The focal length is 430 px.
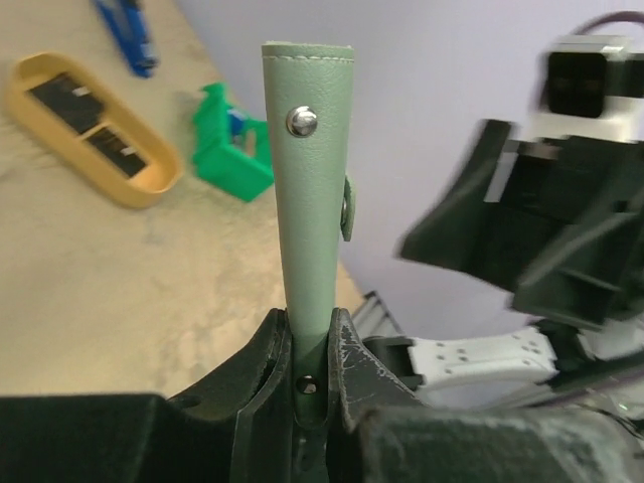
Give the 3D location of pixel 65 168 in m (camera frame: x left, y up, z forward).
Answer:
(0.276, 0.078, 0.473)

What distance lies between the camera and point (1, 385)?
0.34m

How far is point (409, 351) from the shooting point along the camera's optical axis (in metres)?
0.51

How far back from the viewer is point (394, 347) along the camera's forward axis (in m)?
0.51

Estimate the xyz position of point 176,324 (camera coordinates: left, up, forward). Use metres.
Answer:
(0.161, -0.092, 0.483)

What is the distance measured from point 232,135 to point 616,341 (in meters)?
0.60

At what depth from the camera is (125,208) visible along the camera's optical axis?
0.51 meters

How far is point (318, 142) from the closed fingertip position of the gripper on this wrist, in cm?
7.2

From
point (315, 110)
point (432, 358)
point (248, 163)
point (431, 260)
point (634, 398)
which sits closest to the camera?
point (315, 110)

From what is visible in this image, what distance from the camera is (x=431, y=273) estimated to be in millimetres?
794

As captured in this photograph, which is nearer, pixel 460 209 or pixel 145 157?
pixel 460 209

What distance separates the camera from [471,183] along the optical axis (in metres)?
0.25

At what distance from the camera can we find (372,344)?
0.51 metres

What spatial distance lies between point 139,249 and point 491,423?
0.51 metres

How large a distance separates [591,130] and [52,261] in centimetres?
45.7

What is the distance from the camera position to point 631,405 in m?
0.72

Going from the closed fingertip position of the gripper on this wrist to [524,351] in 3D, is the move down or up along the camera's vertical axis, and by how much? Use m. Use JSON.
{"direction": "down", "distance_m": 0.113}

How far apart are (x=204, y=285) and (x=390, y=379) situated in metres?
0.48

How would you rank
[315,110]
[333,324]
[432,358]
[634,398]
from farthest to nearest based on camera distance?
1. [634,398]
2. [432,358]
3. [333,324]
4. [315,110]

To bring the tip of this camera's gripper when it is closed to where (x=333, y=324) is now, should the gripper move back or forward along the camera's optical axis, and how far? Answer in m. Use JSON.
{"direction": "back", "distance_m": 0.030}

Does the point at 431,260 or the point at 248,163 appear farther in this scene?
the point at 248,163

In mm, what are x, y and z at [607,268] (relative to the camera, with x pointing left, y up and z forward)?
(-147, -14, 217)

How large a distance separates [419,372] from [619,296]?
309 mm

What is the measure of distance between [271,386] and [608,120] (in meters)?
0.27

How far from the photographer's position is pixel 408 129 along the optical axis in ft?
2.42

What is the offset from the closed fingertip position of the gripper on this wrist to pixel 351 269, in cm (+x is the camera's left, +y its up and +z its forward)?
(-6.1, -2.8, 70.0)
